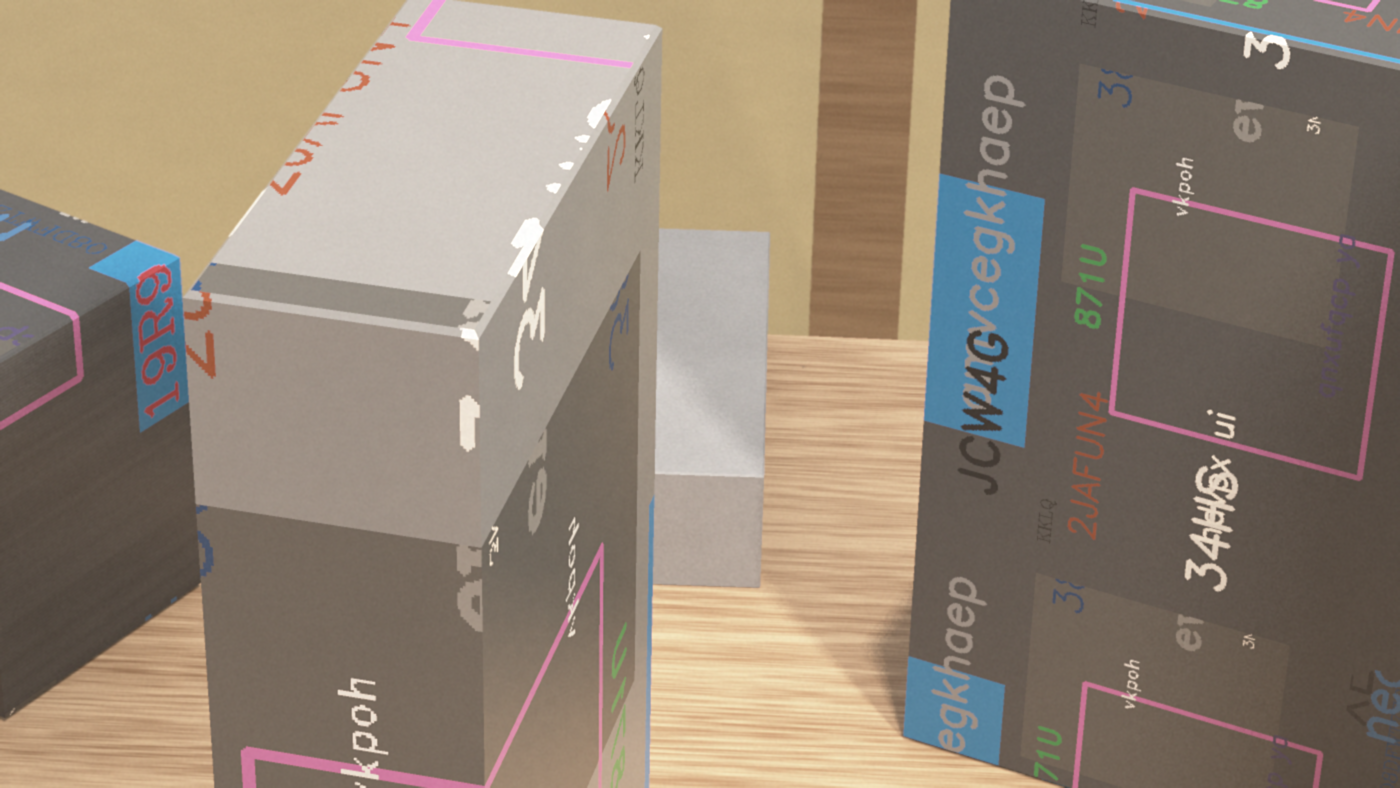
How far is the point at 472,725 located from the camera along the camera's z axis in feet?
1.516

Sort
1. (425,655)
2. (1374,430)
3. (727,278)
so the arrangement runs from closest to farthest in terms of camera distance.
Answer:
(425,655)
(1374,430)
(727,278)

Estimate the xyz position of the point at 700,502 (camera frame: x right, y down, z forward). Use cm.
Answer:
(0.0, 2.2, 70.3)

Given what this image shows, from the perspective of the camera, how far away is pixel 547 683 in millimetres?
495

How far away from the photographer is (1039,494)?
0.629m

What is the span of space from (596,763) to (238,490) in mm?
106

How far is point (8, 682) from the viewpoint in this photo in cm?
66.7

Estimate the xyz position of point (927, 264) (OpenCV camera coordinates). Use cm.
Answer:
(16.7, -9.5, 254.7)

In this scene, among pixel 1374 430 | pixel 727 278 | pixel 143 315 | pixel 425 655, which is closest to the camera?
pixel 425 655

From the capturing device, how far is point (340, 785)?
47.3 cm

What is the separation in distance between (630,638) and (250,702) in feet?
0.308

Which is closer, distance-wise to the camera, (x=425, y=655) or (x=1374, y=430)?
(x=425, y=655)

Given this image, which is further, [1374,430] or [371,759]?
[1374,430]

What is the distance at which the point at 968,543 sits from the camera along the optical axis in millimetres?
642

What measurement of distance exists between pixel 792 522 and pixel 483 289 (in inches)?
11.89

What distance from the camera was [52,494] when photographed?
66.0 centimetres

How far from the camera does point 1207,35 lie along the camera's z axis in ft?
1.873

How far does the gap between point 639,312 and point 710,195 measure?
2116 mm

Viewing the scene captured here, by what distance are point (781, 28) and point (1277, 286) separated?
232.0cm

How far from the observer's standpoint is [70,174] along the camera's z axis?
2.640m

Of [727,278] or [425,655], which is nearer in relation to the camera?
[425,655]

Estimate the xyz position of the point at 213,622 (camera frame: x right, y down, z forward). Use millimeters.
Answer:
(-65, 31, 464)

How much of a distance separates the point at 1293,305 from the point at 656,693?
0.533 ft
